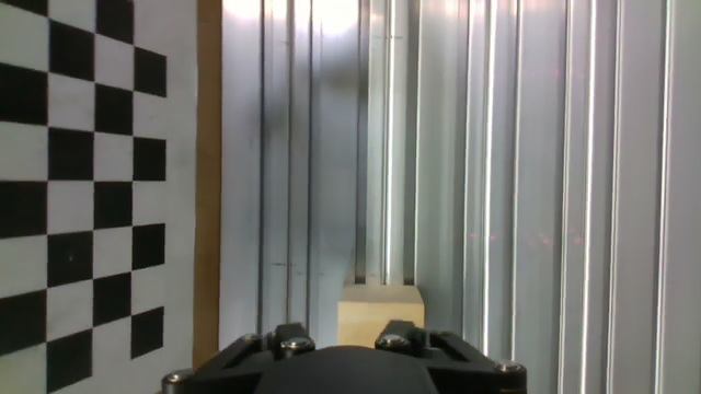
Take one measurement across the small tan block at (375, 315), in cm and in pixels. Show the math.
True span ≈ 5.8 cm
Opposite edges: (338, 315), (423, 315)
Span in pixels = 423 - 338 = 85 px
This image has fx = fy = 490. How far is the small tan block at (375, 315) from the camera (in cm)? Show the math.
Distance = focal length × true span / span in pixels = 490 × 5.8 / 85 = 33.4 cm
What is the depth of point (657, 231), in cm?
39.5
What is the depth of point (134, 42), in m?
0.32
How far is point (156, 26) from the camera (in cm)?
33.9
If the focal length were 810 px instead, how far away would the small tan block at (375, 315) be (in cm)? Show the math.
Distance = focal length × true span / span in pixels = 810 × 5.8 / 85 = 55.3 cm
